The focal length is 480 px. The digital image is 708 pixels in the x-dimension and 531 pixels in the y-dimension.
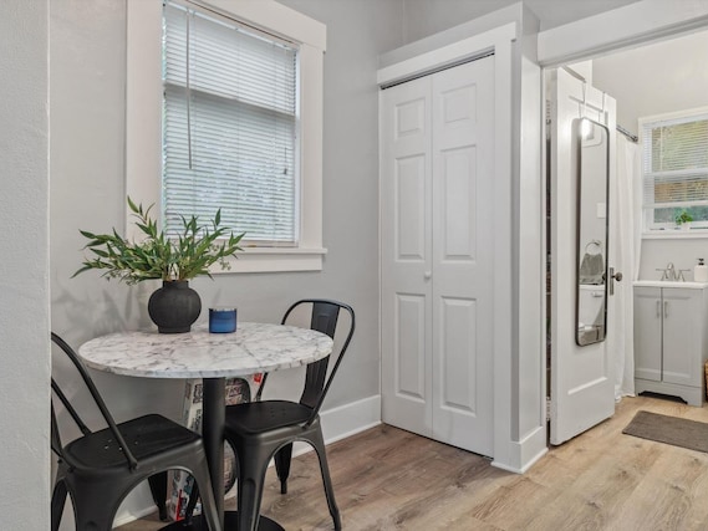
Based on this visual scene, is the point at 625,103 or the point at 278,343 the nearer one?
the point at 278,343

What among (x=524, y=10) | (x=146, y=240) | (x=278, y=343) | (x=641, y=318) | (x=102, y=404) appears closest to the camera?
(x=102, y=404)

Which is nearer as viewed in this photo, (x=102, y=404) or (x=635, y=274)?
(x=102, y=404)

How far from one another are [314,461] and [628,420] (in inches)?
84.5

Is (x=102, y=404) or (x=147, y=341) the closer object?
(x=102, y=404)

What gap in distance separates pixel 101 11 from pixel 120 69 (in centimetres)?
21

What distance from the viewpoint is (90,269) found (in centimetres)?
186

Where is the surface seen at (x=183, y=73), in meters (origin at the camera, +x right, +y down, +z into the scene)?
(-0.77, -0.87, 2.19)

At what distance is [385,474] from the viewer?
7.86ft

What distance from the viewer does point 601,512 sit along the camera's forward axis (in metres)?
2.04

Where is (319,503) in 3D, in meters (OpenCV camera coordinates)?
(-0.15, 1.03, 2.11)

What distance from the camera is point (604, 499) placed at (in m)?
2.16

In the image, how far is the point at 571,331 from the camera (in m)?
2.91

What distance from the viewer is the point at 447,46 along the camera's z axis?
2.71 metres

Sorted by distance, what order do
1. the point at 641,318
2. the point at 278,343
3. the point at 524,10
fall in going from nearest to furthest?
the point at 278,343, the point at 524,10, the point at 641,318

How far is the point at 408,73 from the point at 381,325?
1.55 metres

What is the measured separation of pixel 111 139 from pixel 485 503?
2.19m

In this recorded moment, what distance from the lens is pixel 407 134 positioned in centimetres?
295

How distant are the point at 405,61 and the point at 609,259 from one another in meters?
1.89

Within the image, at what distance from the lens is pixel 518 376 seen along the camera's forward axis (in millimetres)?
2460

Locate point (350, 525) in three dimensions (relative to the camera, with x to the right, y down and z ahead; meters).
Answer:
(-0.01, 1.04, 1.94)

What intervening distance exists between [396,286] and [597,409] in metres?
1.53

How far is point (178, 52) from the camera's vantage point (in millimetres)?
2177
